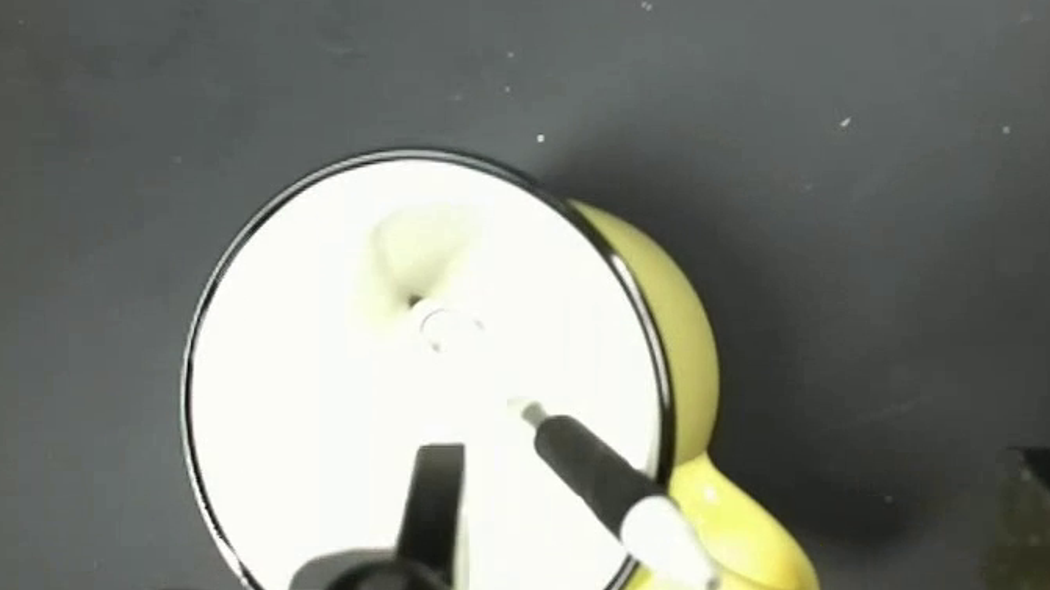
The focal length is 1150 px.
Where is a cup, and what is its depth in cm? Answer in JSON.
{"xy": [301, 368], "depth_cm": 24.3}
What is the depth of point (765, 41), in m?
0.264
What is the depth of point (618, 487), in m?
0.184
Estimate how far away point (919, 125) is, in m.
0.255
